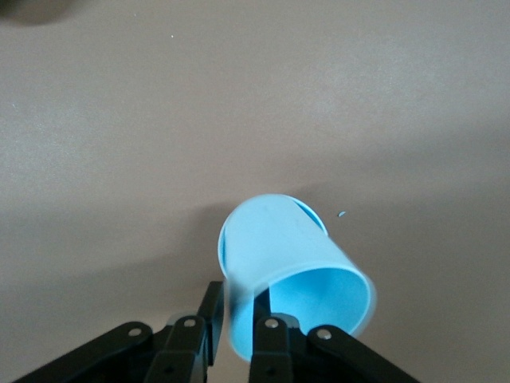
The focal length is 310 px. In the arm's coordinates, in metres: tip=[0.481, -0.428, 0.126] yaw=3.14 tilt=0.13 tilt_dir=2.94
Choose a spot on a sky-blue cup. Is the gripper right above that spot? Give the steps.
Sky-blue cup: at (275, 245)
Where the gripper would land: (238, 311)
Offset right in the picture ≈ 0.023 m
Offset up in the picture ≈ 0.031 m
Picture right, in the arm's axes = (cos(yaw), sin(yaw)) = (cos(3.14), sin(3.14)) = (-1.000, 0.002)
Picture up, in the arm's axes = (-sin(yaw), cos(yaw)) = (-0.002, -1.000)
Move = offset right × picture right + offset up × picture up = 0.023 × (-1.000, 0.002) + 0.031 × (-0.002, -1.000) = (-0.023, -0.031) m
Goal = tip + move = (0.481, -0.428) + (-0.023, -0.031) = (0.458, -0.459) m
Length of the move = √((-0.023)² + (-0.031)²) = 0.039 m
Lined up (within 0.02 m)? 0.039 ≥ 0.02, so no
